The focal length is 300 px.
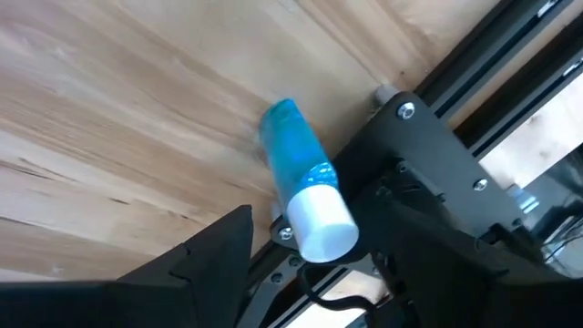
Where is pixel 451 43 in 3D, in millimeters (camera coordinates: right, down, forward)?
(94, -72, 176)

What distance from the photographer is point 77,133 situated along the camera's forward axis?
15.0 centimetres

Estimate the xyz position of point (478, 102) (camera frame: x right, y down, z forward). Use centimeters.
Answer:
(12.9, -4.2, 20.5)

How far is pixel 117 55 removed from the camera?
0.134m

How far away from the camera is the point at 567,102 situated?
9.04 inches

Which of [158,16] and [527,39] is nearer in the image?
[158,16]

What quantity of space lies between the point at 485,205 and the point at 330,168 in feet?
0.608

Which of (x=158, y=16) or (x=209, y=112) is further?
(x=209, y=112)

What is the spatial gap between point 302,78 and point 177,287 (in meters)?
0.135

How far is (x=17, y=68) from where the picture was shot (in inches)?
5.01

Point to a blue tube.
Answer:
(301, 186)

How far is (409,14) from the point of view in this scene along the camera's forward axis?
6.27 inches

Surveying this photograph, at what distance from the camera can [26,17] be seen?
0.388 feet

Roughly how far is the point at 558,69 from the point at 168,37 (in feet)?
0.756

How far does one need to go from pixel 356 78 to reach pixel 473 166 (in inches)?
4.28

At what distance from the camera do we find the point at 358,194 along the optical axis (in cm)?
16.9

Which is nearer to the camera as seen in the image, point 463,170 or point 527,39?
point 527,39

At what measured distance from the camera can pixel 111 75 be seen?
0.454 feet
